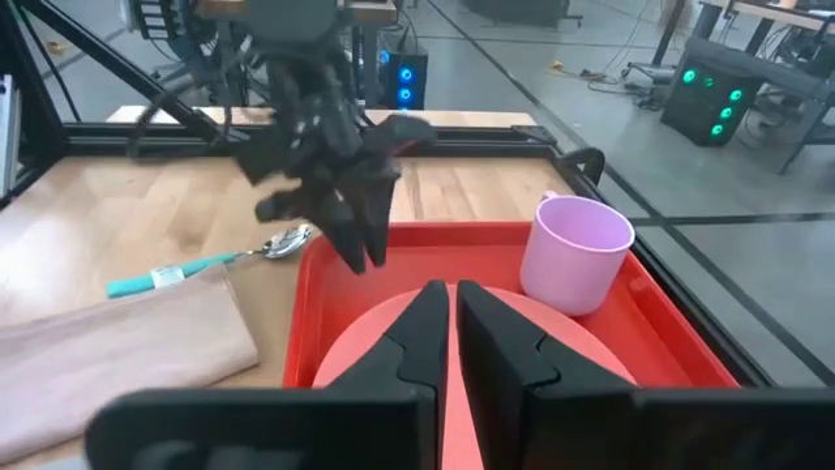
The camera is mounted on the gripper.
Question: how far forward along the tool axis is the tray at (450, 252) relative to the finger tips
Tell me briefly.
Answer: 0.340 meters in the pointing direction.

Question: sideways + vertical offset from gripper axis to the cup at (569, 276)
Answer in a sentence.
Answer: Move 0.126 meters right and 0.113 meters down.

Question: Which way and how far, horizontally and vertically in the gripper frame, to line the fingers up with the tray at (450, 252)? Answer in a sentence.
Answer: It's 0.026 meters right and 0.130 meters down.

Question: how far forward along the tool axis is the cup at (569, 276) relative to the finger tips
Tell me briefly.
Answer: Looks like 0.247 meters.

